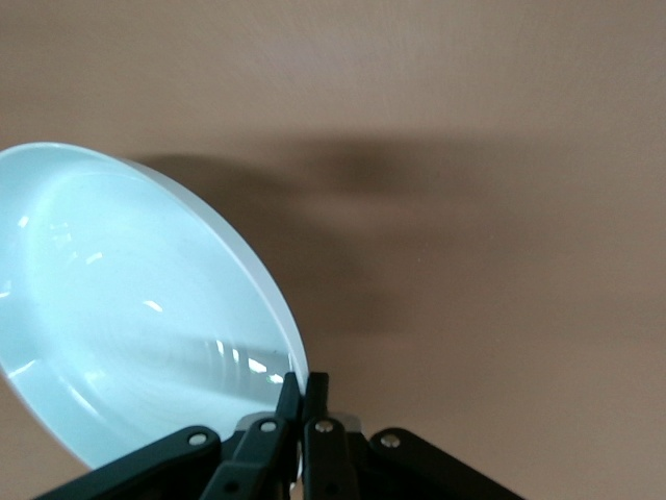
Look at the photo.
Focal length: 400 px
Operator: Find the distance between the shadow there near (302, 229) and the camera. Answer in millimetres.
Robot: roughly 234 mm
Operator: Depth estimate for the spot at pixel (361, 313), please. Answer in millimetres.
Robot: roughly 253 mm
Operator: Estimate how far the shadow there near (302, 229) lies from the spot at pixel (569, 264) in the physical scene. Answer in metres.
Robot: roughly 0.160 m
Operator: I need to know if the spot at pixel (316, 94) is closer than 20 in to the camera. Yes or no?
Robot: yes
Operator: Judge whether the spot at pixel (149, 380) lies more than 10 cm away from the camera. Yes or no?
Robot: yes
